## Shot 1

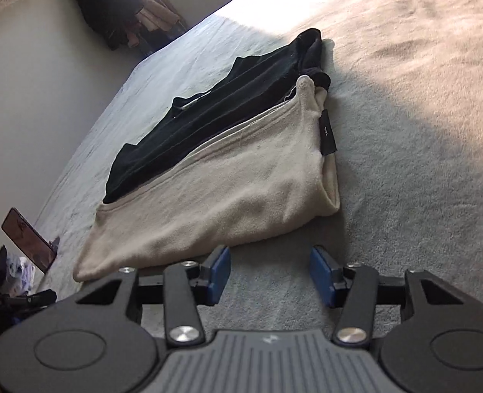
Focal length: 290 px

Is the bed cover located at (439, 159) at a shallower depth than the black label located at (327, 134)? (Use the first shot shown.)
yes

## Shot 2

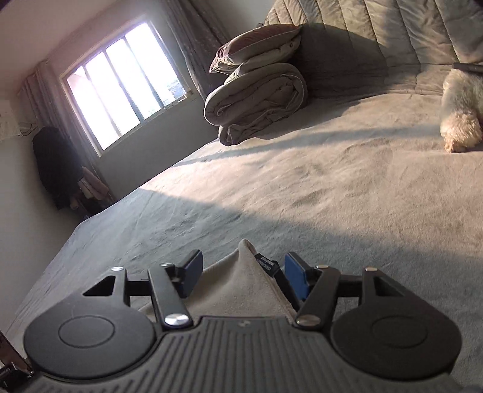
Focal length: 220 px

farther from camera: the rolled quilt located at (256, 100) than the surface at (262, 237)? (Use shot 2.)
yes

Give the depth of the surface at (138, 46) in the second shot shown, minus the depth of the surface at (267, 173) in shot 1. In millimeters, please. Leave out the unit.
1838

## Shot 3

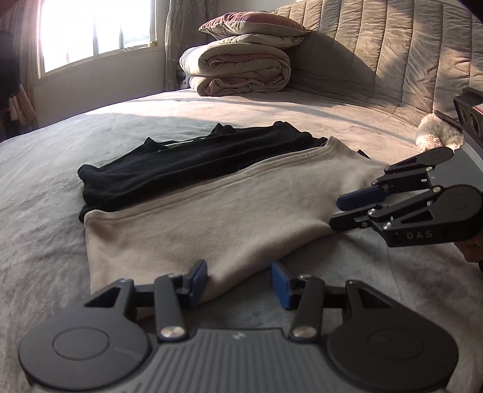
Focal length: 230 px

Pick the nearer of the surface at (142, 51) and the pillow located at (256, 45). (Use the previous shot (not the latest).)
pillow located at (256, 45)

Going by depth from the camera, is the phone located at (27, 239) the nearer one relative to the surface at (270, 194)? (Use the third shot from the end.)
no

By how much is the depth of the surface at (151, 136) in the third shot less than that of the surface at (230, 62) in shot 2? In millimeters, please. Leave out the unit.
583

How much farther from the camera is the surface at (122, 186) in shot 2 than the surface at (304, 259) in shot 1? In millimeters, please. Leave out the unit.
2291

